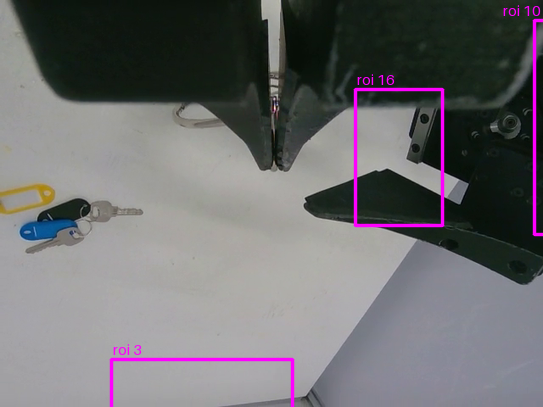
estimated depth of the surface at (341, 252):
58.1 centimetres.
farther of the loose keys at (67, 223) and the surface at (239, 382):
The surface at (239, 382).
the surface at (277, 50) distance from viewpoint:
8.4 centimetres.
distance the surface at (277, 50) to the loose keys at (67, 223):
32.9 centimetres.
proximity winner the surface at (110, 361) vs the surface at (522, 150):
The surface at (522, 150).
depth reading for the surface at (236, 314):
52.6 centimetres.
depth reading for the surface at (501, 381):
56.6 centimetres.
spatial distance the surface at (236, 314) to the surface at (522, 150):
45.6 centimetres.
